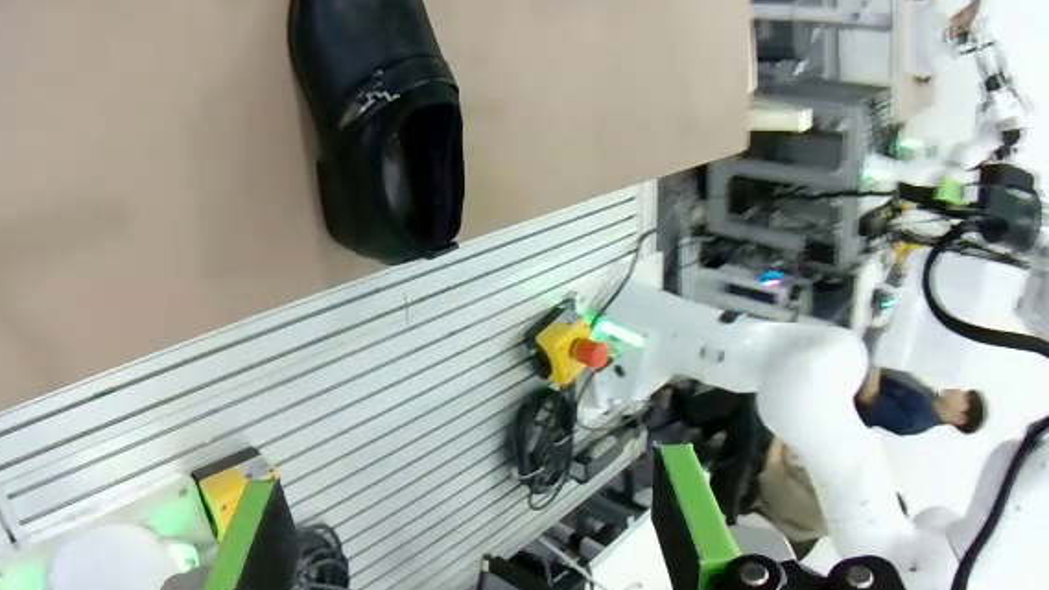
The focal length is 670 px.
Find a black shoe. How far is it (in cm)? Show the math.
Location: (371, 67)
Edges: (305, 91), (444, 62)
Span in pixels = sqrt((444 - 305)^2 + (91 - 62)^2) = 142 px
Actual span: about 9.7 cm
Depth = focal length * actual span / span in pixels = 670 * 9.7 / 142 = 45.8 cm
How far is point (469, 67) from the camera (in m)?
0.558
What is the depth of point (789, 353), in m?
0.808
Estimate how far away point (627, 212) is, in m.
1.030
